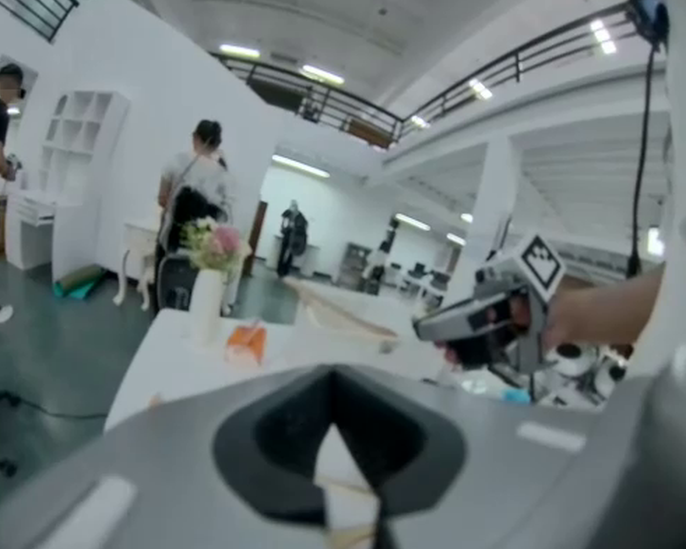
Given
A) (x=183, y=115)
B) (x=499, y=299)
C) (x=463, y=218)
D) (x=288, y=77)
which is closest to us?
(x=499, y=299)

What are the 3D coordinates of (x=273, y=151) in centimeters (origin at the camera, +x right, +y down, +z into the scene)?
(-68.6, -122.1, 182.1)

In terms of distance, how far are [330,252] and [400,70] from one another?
4440 mm

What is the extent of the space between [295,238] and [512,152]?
329.1 centimetres

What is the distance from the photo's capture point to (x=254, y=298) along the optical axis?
2594 mm

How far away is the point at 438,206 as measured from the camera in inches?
163.34

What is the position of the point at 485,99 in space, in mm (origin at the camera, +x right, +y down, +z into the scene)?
(1374, -1615, 1403)

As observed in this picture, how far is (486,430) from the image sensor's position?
0.047 m

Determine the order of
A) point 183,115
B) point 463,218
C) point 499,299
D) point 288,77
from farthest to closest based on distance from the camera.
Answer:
1. point 463,218
2. point 288,77
3. point 183,115
4. point 499,299

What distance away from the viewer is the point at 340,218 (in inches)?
177.83

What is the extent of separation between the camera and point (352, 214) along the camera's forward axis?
4580mm

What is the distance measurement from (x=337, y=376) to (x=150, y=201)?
8.193 feet

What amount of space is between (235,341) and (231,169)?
190.1 cm

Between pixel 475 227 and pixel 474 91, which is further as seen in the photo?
pixel 474 91

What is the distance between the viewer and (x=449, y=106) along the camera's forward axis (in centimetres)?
236.9

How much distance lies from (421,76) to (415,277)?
467.9cm

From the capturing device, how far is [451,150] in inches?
77.66

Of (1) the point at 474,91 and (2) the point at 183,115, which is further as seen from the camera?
(1) the point at 474,91

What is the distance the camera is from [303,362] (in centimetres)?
41.6

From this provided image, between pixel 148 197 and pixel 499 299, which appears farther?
pixel 148 197

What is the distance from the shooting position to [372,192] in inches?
180.45

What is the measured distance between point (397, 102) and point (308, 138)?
252.8 cm

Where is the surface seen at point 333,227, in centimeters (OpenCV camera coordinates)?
(-21.0, -104.3, 451.7)
